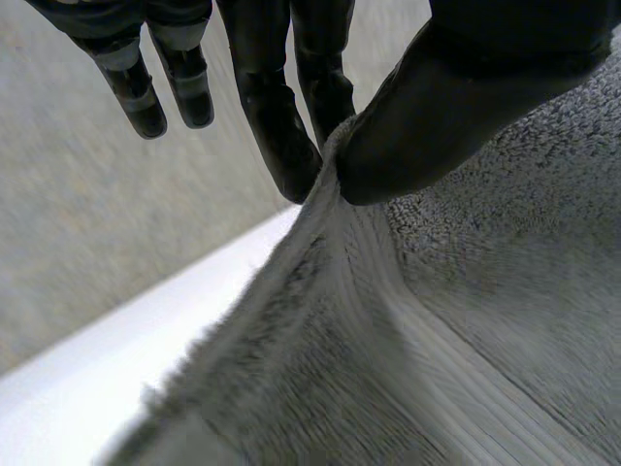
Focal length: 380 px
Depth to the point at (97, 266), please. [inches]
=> Depth: 22.9 in.
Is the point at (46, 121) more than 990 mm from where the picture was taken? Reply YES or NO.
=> NO
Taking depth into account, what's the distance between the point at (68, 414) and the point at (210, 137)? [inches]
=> The distance is about 17.1 in.
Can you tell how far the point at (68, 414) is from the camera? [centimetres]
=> Somewhere near 37.1 cm.
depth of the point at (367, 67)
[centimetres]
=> Close to 76.0 cm.
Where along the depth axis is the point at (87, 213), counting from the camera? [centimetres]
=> It's roughly 56.5 cm from the lens.
